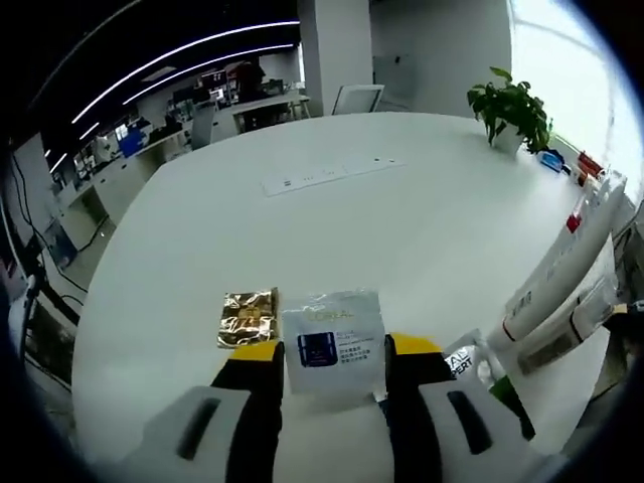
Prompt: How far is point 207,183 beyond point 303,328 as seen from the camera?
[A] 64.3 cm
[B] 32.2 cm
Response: B

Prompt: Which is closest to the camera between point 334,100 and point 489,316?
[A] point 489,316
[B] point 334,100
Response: A

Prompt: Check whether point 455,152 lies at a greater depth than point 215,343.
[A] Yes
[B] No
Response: A

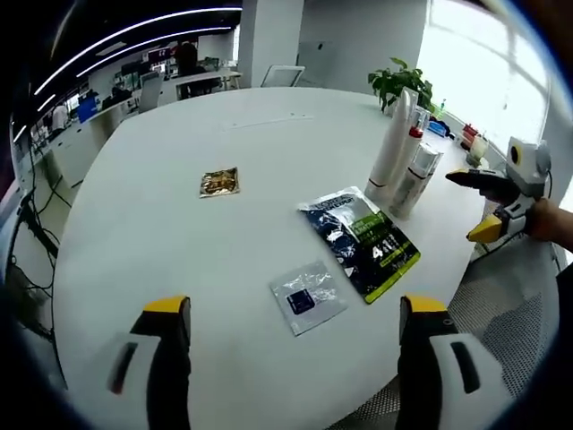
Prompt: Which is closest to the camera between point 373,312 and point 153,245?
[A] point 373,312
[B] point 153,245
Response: A

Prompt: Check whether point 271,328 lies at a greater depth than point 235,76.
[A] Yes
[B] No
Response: B

